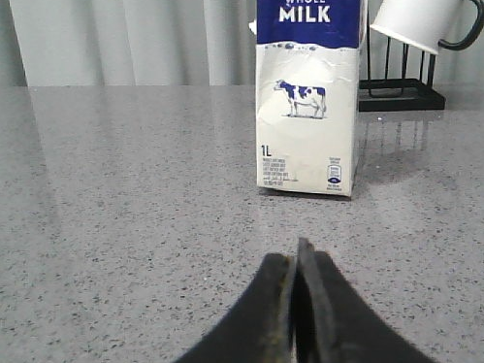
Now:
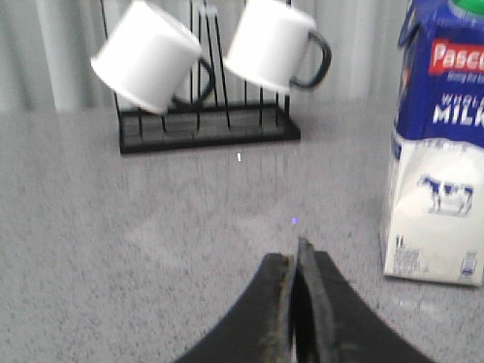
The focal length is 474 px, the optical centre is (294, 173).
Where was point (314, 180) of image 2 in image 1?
[462, 138]
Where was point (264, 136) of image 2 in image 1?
[405, 102]
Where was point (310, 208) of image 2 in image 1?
[460, 158]
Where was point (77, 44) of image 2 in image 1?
[232, 26]
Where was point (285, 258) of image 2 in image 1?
on the gripper
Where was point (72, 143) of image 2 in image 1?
[224, 109]
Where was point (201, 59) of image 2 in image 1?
hidden
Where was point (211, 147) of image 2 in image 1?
hidden
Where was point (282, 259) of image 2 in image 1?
on the gripper
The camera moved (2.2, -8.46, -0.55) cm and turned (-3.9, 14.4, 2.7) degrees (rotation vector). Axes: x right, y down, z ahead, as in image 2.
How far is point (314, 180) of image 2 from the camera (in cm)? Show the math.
Match in image 1: (462, 138)
Lens distortion: small
With the camera's turn undone = (462, 138) rotated by (3.9, -14.4, -2.7) degrees = (335, 103)
Shift in y = 103 - 180 = -77 px
Pixels from centre = 103 - 173 = -70 px
Depth = (focal length * move down - pixels from centre * move ahead) / shift = (474 * (-8.46) - (-70) * (-0.55)) / (-77) = (-4010.04 - 38.5) / (-77) = -4048.54 / (-77) = 52.6 cm
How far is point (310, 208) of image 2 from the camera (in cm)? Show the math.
Match in image 1: (460, 158)
Lens distortion: small
With the camera's turn undone = (460, 158) rotated by (3.9, -14.4, -2.7) degrees = (334, 122)
Shift in y = 122 - 208 = -86 px
Pixels from centre = 122 - 173 = -51 px
Depth = (focal length * move down - pixels from centre * move ahead) / shift = (474 * (-8.46) - (-51) * (-0.55)) / (-86) = (-4010.04 - 28.05) / (-86) = -4038.09 / (-86) = 47.0 cm
